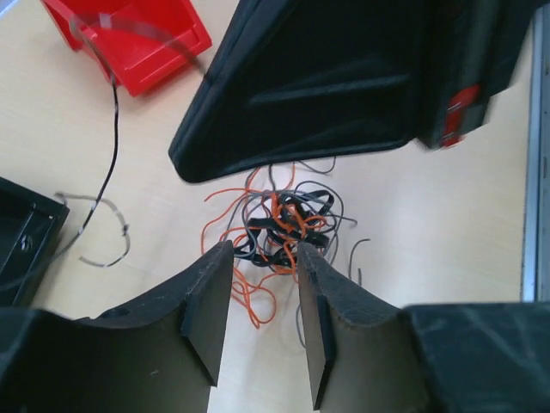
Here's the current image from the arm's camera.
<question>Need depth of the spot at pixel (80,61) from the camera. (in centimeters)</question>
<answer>approximately 42.8 centimeters</answer>
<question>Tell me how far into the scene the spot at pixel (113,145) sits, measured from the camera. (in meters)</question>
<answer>approximately 0.373 meters</answer>
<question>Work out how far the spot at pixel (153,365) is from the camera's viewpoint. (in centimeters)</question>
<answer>approximately 5.8 centimeters</answer>
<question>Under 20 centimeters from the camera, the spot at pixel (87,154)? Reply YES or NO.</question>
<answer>NO</answer>
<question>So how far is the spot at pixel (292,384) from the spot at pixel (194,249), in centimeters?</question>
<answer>approximately 14.9 centimeters</answer>
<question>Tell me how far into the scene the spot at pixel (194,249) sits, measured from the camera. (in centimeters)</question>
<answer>approximately 32.5 centimeters</answer>
